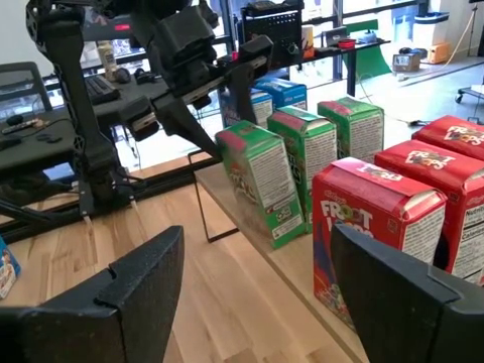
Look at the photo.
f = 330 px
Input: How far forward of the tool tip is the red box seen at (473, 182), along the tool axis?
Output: Roughly 0.090 meters.
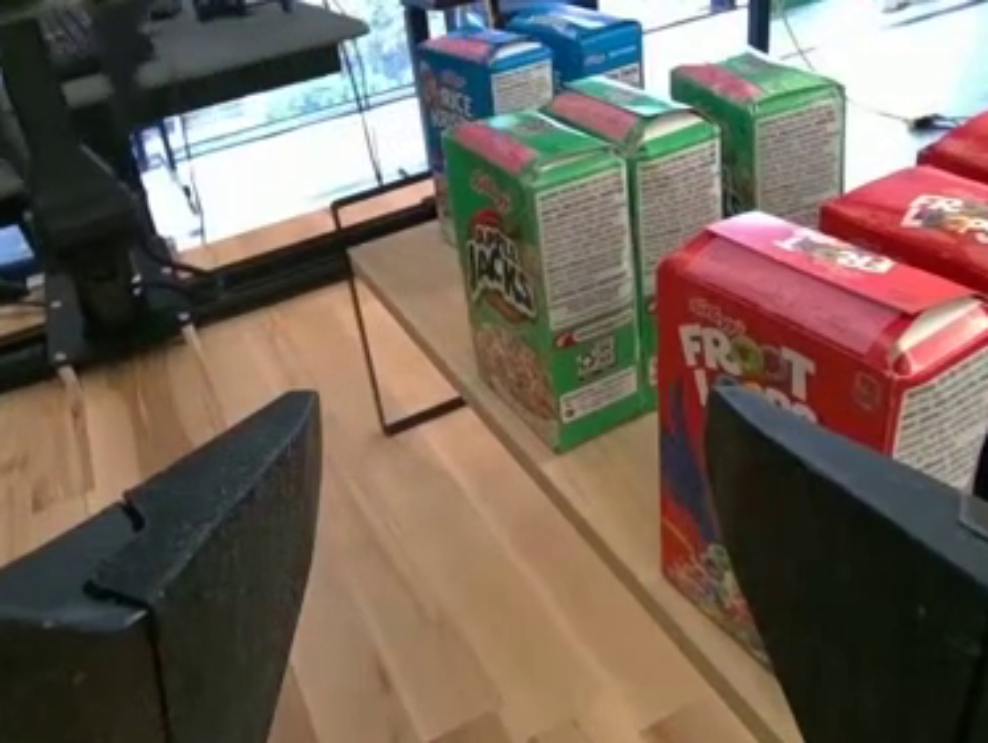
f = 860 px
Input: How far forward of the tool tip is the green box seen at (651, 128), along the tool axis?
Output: Roughly 0.218 meters.
